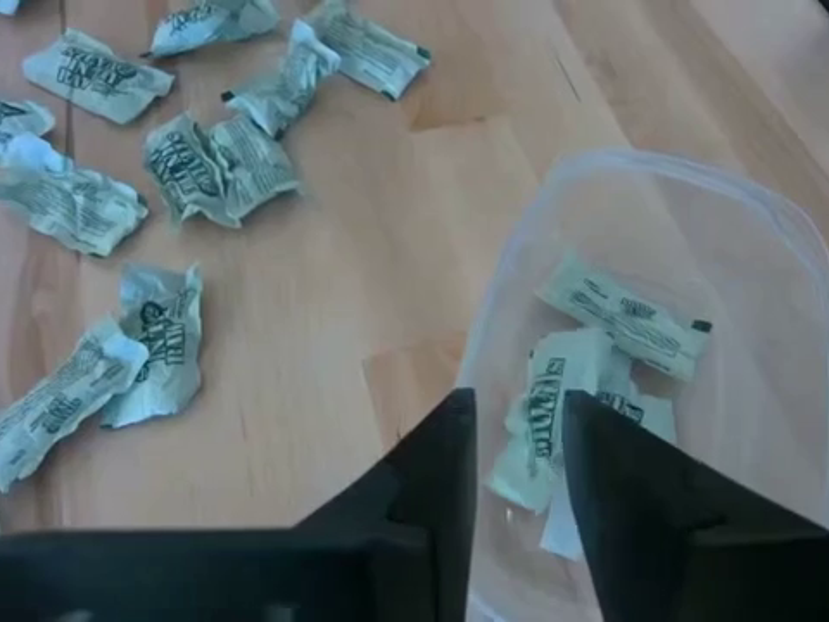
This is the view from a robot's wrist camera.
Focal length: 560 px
Q1. Could you check if the pale green packet seen at column 272, row 97 is to the left or right of the green-white paper packet seen at column 19, row 432 in this image? Answer in JSON.
A1. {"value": "right"}

Q2. Moving the green-white paper packet seen at column 19, row 432 toward the pale green packet seen at column 272, row 97: up or down, as seen in the picture? Answer in JSON.
A2. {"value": "up"}

